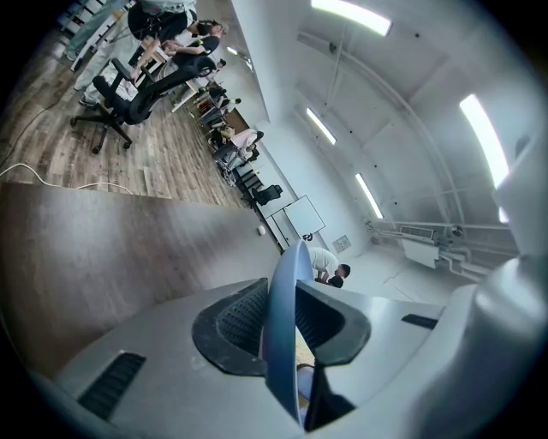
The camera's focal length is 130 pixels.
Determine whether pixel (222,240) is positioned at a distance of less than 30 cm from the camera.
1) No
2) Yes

1) No

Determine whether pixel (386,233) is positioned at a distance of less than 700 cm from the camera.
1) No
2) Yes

2) Yes

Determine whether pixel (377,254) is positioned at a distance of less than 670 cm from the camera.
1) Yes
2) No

1) Yes

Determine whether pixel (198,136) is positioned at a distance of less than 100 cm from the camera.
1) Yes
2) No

2) No

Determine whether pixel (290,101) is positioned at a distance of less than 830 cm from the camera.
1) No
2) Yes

2) Yes

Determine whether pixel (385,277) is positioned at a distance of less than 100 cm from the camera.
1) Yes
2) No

2) No

